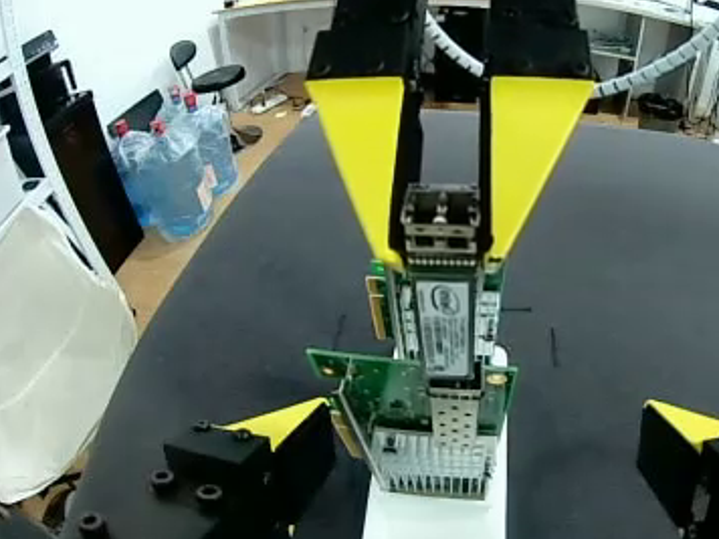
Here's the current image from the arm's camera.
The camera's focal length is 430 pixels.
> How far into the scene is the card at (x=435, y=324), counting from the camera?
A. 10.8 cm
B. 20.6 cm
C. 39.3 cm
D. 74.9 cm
A. 10.8 cm
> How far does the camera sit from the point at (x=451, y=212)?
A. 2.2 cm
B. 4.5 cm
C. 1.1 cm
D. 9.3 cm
D. 9.3 cm
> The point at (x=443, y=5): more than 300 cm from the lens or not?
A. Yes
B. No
B. No
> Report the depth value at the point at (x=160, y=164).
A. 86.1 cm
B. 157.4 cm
B. 157.4 cm
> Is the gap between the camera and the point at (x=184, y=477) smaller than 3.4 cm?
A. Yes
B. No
B. No
